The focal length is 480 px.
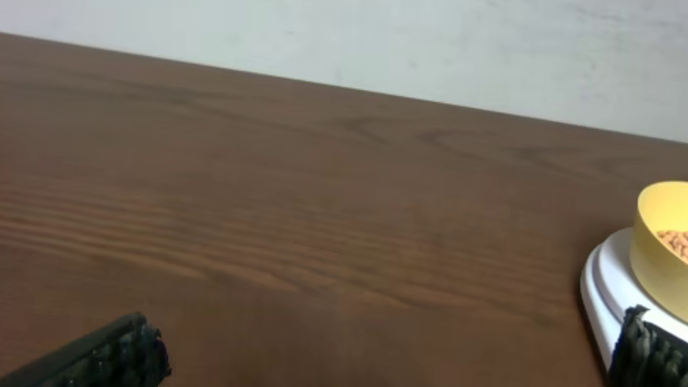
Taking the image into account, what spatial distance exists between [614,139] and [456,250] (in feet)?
1.134

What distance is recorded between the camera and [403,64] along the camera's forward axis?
580 mm

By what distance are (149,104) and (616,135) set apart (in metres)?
0.557

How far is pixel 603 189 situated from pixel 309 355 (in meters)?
0.355

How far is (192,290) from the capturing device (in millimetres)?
315

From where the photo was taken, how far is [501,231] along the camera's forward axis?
1.300 ft

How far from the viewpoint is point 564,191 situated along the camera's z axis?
0.461 metres

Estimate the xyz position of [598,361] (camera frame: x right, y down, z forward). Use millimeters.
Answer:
(164, 108, 295)

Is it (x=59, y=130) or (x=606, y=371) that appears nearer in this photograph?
(x=606, y=371)

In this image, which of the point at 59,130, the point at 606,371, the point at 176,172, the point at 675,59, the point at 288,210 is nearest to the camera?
the point at 606,371

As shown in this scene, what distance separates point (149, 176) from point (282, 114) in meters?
0.165

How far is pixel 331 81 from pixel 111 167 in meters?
0.286

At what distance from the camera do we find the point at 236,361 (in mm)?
276

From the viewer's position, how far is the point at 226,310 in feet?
0.995

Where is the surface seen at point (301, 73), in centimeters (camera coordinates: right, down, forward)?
(-5.1, -15.0, 60.3)

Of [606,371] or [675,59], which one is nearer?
[606,371]

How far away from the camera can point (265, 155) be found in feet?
1.491

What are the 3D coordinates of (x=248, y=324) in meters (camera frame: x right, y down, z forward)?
(-0.056, 0.078, 0.297)

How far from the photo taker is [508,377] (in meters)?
0.280

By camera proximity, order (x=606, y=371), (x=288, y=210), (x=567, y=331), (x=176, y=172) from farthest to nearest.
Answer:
(x=176, y=172), (x=288, y=210), (x=567, y=331), (x=606, y=371)

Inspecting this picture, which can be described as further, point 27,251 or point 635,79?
point 635,79

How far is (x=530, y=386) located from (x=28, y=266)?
31.6cm

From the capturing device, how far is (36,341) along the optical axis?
275mm
